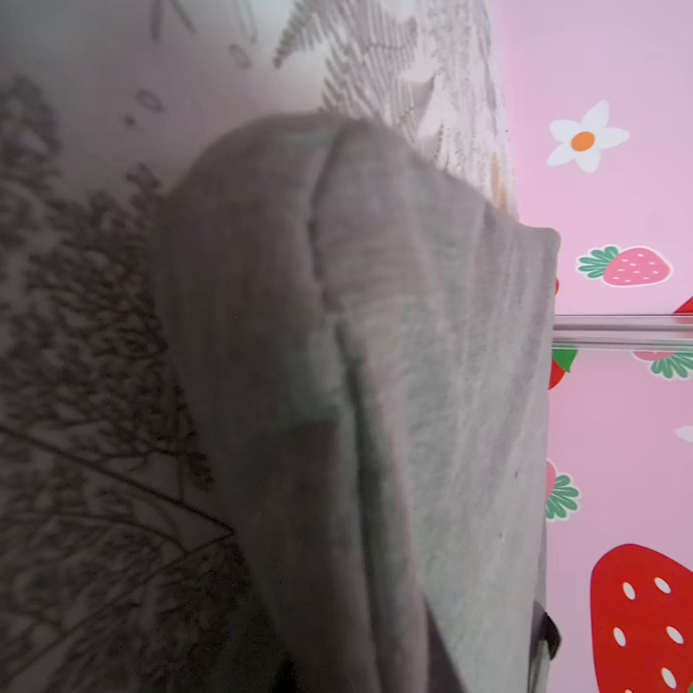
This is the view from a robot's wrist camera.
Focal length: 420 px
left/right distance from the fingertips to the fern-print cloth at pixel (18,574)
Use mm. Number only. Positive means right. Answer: -41
